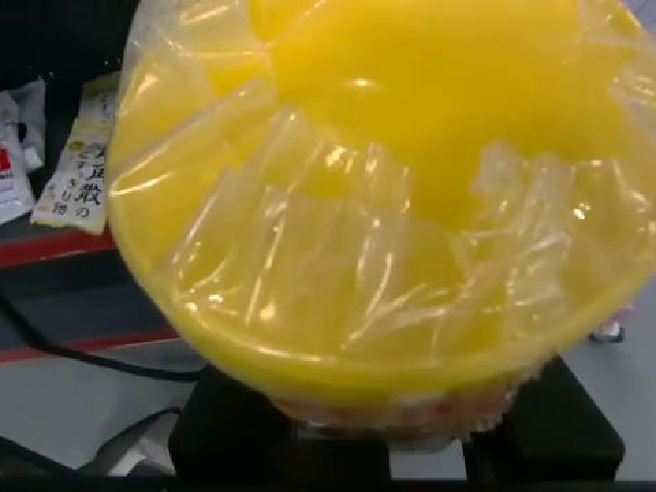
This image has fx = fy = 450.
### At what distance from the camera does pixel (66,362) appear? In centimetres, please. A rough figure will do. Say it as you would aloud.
one hundred eight centimetres

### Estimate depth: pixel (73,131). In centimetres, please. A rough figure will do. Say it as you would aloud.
seventy-two centimetres

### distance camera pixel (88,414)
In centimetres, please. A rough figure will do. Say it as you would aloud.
one hundred four centimetres

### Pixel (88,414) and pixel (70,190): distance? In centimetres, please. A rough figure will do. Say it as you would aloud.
sixty-two centimetres

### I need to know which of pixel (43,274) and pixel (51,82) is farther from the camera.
pixel (43,274)

